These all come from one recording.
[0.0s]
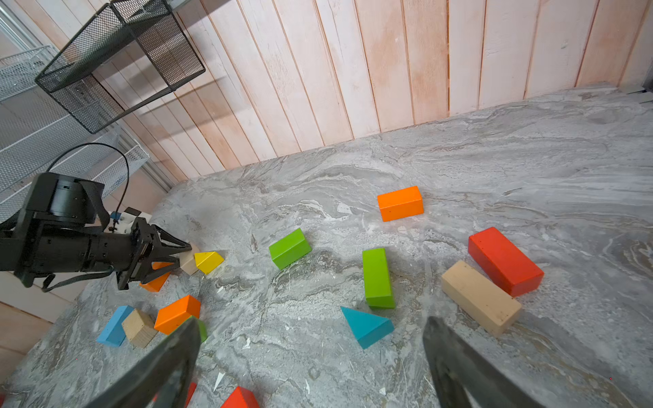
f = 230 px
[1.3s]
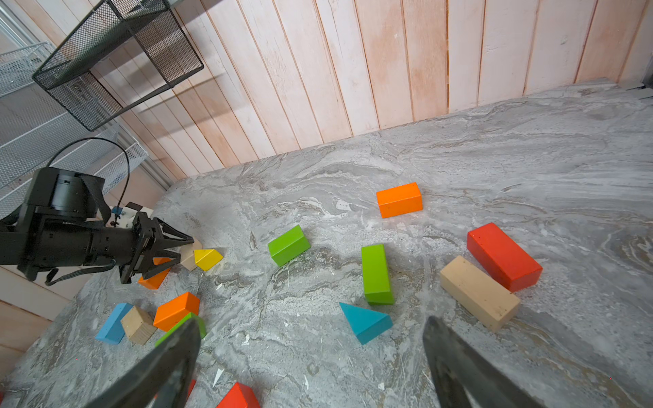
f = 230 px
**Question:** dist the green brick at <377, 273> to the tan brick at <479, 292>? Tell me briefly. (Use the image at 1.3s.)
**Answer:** It's about 3.9 in.

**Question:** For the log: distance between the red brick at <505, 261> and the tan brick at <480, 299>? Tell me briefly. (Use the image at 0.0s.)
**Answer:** Approximately 1.9 in.

